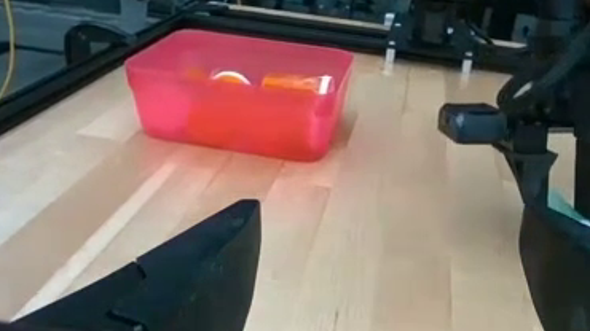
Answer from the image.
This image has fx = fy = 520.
The point at <59, 163> has a depth from the camera of 16.8 in.
Of the two, the point at <174, 271> and the point at <424, 40>, the farther is the point at <424, 40>.
The distance from the camera to the point at <539, 161> is 12.9 in.
The point at <319, 301> has a depth from the camera of 12.1 in.
Looking at the point at <362, 319> and the point at <145, 290>, what sits nearer the lens is the point at <145, 290>.
The 3D distance between the point at <319, 301> and the point at <424, 40> comes to 19.3 in.
